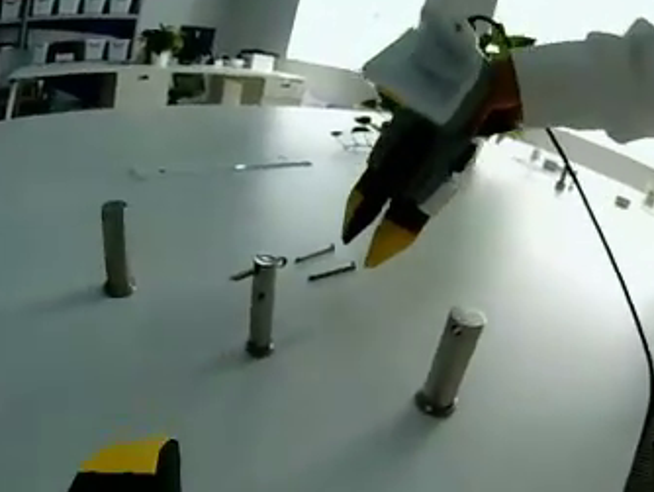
**Which is further off, point [261, 63] or point [500, 385]? Format: JSON**
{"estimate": "point [261, 63]"}

**Estimate how far from the lens point [600, 210] is. In mm, please. Format: JSON**
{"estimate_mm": 842}

**How far does point [273, 383] lie from the point of view of this shot? In mm, please. Format: JSON**
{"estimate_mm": 230}

**Could you estimate how far point [177, 308] is from the camera? In mm, please. Format: JSON**
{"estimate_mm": 277}

**Please determine how far apart point [600, 210] and point [261, 63] are. In mm, please. Format: JSON**
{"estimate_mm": 3716}

**Compute the depth of point [592, 179] in camera coordinates. In mm, please. Format: JSON**
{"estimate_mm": 1377}

**please estimate depth for point [196, 130]
In mm, please. Format: JSON**
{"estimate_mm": 801}

